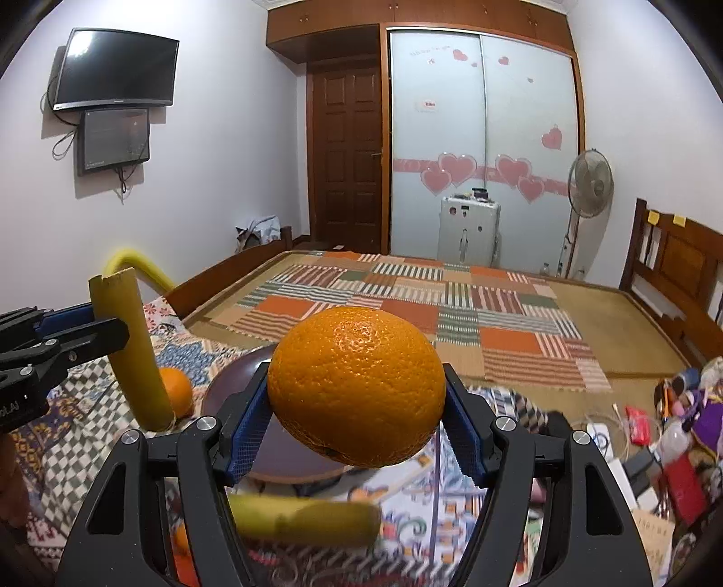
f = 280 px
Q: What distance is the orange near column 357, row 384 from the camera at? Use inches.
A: About 3.1 inches
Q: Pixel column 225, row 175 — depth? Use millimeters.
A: About 1646 millimeters
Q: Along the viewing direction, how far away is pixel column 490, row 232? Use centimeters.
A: About 149.0 centimeters
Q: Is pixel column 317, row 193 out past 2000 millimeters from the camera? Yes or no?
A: Yes
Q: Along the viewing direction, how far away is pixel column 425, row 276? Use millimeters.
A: About 1093 millimeters
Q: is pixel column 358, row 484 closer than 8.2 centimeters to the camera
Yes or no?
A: No
